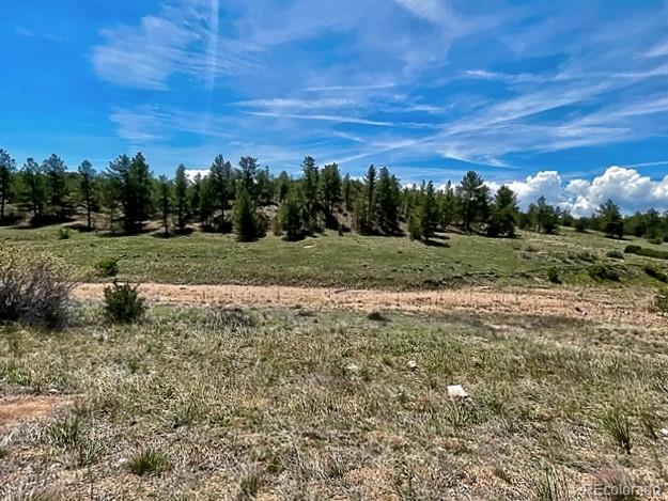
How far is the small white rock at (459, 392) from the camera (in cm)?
703.9
